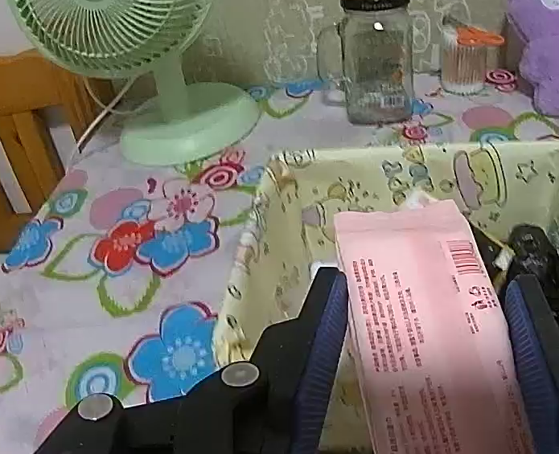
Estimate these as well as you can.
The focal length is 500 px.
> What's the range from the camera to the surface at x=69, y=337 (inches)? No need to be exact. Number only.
14
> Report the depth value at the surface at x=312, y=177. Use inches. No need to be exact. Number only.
12
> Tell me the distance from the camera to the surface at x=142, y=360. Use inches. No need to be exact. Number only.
13
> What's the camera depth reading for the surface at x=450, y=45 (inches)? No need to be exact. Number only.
20
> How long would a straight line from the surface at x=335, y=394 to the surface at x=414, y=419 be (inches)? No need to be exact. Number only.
4
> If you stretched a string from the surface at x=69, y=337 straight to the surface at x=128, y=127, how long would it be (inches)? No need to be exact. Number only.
11
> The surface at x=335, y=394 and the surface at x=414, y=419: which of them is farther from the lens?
surface at x=335, y=394
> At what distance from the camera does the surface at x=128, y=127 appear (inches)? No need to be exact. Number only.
22
